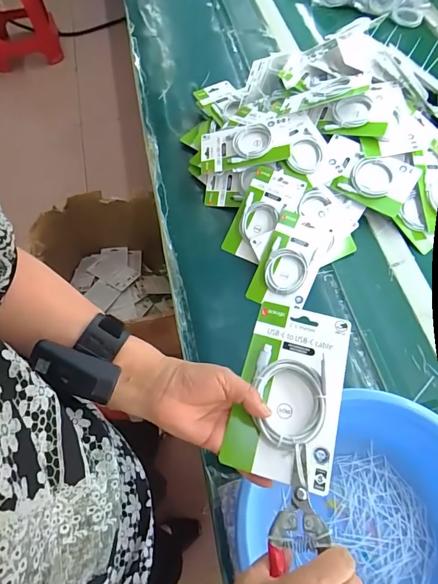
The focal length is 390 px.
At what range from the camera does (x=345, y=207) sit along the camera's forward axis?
778 millimetres

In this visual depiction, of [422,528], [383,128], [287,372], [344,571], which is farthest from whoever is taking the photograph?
[383,128]

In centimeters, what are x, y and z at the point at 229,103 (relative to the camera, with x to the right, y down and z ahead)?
(2.4, -44.2, 92.5)

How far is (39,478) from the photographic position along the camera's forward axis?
8.64 inches

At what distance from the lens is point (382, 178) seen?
2.479 ft

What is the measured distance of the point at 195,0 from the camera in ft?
4.485

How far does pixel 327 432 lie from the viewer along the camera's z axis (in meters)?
0.372

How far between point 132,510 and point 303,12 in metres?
1.570

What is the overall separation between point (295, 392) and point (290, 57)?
2.841 ft

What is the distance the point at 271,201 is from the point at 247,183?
81 millimetres

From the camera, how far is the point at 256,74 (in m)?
0.867

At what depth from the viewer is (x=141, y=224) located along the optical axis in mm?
1422

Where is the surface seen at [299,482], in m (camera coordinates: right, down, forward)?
(0.071, 0.167, 0.345)

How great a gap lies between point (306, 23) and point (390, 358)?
4.104 ft

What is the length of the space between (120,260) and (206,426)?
3.991ft

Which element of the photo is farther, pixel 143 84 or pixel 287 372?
pixel 143 84

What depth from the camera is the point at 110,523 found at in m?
0.275

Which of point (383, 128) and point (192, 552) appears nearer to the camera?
point (383, 128)

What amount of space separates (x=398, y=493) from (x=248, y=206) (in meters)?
0.531

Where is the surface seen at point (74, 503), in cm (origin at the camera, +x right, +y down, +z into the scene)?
(-9.7, 14.2, 26.3)

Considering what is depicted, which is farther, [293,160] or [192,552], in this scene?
[192,552]

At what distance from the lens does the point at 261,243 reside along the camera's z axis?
2.409 ft

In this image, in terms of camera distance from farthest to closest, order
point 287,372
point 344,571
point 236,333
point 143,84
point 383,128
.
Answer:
1. point 143,84
2. point 383,128
3. point 236,333
4. point 287,372
5. point 344,571
